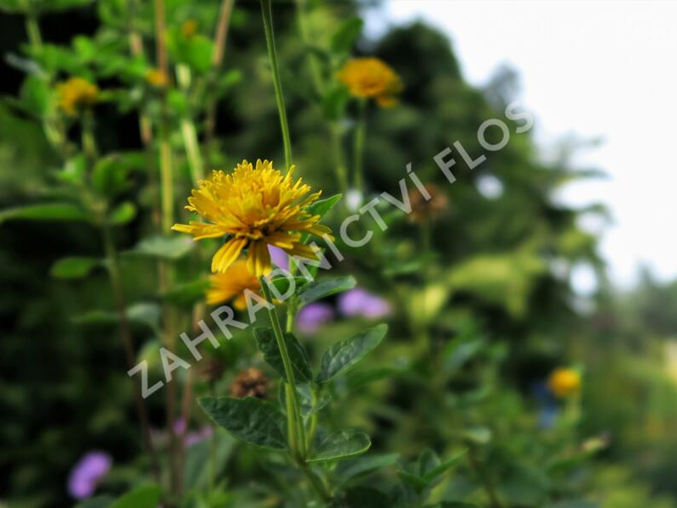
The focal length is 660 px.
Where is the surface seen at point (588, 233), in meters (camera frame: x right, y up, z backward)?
(0.90, 0.07, -2.39)

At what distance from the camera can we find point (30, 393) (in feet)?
4.66

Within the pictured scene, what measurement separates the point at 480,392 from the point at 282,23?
75.0 inches

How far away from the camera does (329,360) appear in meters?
0.34

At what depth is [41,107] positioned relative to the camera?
623 mm

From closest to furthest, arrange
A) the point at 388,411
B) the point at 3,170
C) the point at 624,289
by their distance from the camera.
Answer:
the point at 388,411
the point at 3,170
the point at 624,289

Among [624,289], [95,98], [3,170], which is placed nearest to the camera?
[95,98]

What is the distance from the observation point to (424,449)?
407mm

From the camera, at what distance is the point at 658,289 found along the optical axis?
9.18 meters

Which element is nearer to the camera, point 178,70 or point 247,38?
point 178,70

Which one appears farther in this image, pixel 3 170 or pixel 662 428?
pixel 662 428

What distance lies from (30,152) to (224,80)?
1.19 meters

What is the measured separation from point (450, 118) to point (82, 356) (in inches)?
59.6

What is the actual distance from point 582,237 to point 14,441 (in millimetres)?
1893

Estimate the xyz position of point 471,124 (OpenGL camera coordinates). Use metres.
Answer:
(0.49, 0.47, -2.42)

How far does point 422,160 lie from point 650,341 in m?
2.94

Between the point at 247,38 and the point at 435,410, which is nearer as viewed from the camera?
the point at 435,410

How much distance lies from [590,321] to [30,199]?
107 inches

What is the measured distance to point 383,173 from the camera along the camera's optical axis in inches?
87.4

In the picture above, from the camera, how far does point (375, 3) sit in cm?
247

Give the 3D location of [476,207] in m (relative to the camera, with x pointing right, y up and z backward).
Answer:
(0.49, 0.16, -2.33)

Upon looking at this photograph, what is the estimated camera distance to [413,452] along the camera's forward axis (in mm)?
1281

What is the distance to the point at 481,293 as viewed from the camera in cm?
206
